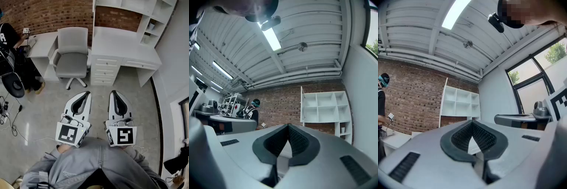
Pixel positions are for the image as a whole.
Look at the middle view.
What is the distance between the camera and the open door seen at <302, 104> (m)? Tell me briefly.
Close to 0.93 m.
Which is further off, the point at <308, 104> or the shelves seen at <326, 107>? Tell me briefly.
The point at <308, 104> is further.
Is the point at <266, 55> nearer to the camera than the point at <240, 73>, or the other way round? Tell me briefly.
the point at <266, 55>
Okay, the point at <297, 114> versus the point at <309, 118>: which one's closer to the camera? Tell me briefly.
The closer one is the point at <309, 118>.
